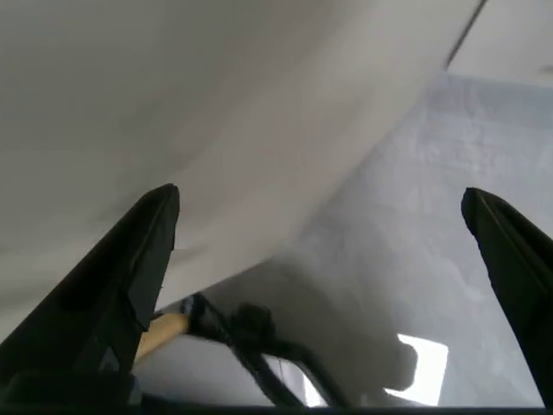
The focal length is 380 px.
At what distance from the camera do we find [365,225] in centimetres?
71.0

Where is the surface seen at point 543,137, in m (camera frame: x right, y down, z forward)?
(0.478, -0.125, 0.646)

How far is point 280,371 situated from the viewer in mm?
496

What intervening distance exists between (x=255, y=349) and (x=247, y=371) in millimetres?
29

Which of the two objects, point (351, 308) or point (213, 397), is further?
point (351, 308)

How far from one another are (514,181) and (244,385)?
0.569 meters

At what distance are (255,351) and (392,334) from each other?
0.313 meters

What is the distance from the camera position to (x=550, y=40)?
17.47 inches

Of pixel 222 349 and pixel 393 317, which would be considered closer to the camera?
pixel 222 349

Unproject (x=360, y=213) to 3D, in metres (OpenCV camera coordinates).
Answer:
(0.161, 0.012, 0.713)

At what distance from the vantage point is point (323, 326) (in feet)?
2.376

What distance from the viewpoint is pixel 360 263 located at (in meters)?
0.711

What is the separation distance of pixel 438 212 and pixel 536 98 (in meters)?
0.268

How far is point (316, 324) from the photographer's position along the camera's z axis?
0.728 m

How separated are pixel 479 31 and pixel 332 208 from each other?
0.380 meters

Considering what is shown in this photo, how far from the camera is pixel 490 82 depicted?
667 mm

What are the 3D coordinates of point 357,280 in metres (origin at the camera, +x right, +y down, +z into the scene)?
(0.156, 0.139, 0.712)

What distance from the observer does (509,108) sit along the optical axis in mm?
658

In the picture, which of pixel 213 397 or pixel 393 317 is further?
pixel 393 317

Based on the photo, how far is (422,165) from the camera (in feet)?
2.259

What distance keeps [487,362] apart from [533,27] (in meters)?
0.546
